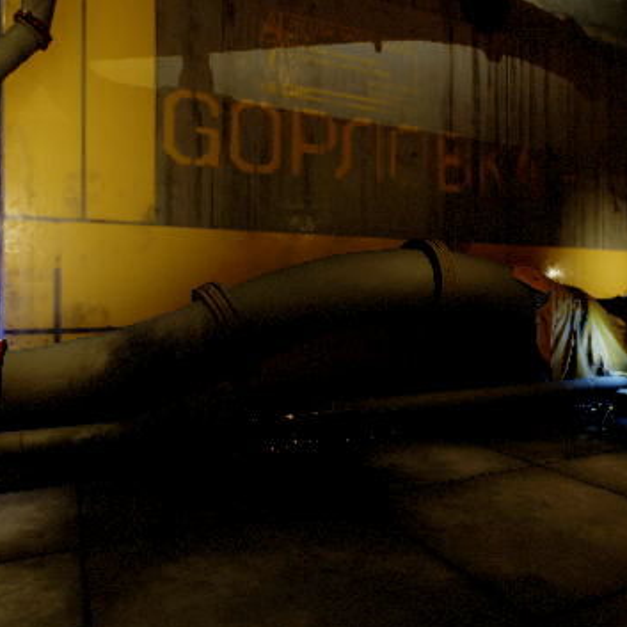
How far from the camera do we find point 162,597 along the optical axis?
2.43m

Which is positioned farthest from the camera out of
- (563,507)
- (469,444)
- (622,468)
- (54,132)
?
(54,132)

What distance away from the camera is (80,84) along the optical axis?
222 inches

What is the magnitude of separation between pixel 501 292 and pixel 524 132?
9.78 feet

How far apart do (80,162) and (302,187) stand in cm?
229

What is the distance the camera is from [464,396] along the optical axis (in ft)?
17.8

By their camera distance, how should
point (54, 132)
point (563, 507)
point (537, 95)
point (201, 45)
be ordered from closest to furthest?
point (563, 507) → point (54, 132) → point (201, 45) → point (537, 95)

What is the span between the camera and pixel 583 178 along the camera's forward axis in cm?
824

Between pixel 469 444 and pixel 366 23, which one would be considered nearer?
pixel 469 444

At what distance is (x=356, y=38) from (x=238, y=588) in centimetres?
623

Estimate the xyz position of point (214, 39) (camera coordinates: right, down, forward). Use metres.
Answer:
(-1.03, -2.93, 6.09)

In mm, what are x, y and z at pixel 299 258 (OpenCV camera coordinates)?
(-133, -639, 6532)

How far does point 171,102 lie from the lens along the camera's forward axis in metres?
5.95

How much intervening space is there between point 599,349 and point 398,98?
3956 mm

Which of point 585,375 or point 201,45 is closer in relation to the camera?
point 201,45

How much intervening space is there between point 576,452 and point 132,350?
11.9 feet

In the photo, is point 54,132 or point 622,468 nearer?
point 622,468

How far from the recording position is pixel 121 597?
2450mm

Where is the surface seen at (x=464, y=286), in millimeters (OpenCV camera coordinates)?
(1631, -289, 5933)

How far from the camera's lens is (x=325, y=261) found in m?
5.49

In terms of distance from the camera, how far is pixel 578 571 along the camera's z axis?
98.6 inches

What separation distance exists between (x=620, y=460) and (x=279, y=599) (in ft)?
9.87

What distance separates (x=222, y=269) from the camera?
6.20m
